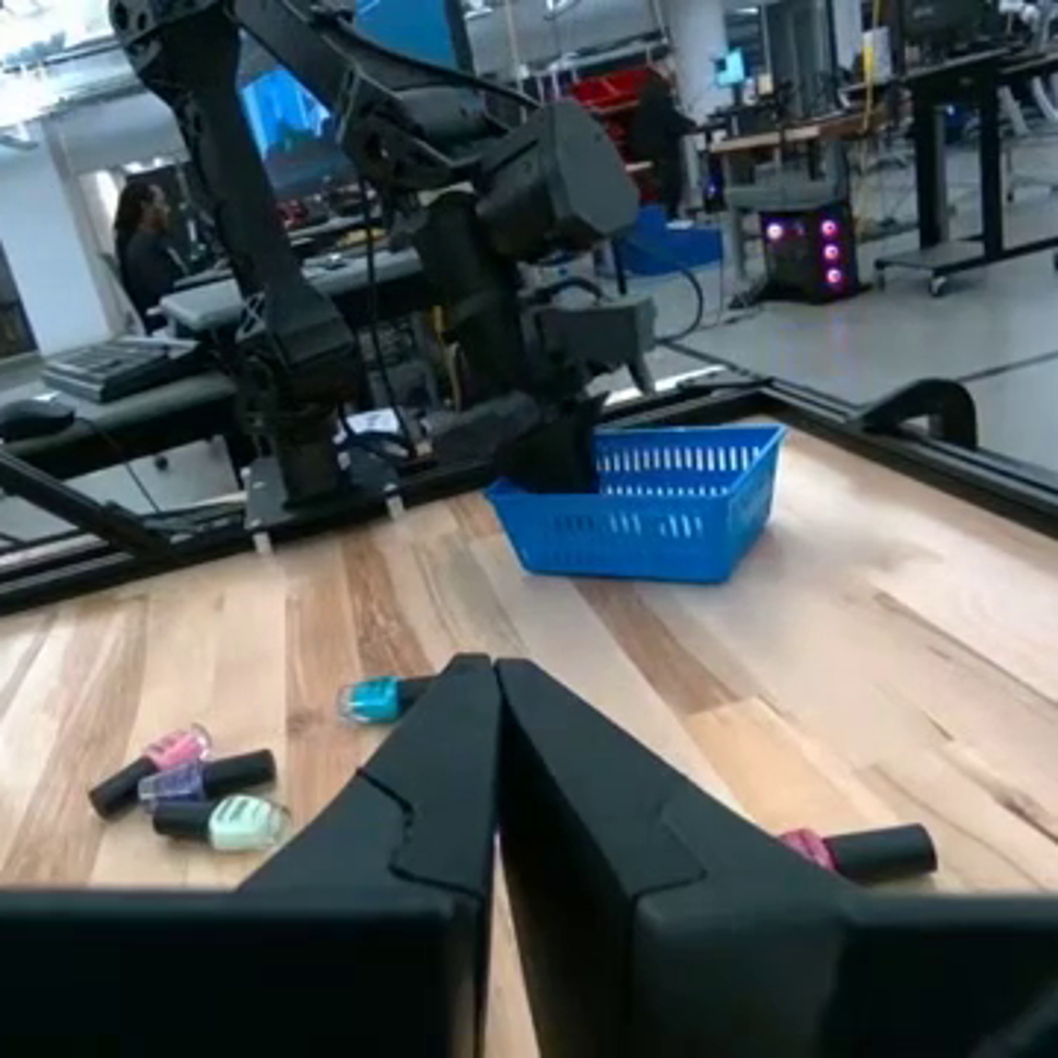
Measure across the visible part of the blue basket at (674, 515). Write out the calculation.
Physical span ≈ 15.4 cm
Edges: (495, 504), (768, 504)
Span in the image = 768 - 495 = 273 px
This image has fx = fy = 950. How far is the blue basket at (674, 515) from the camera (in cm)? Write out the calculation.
Depth = focal length * physical span / span in the image = 950 * 15.4 / 273 = 53.6 cm
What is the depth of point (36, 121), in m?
4.543
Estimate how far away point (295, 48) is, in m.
0.576
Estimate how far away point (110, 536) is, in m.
0.739
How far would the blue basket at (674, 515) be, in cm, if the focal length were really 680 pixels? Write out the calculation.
Depth = focal length * physical span / span in the image = 680 * 15.4 / 273 = 38.4 cm
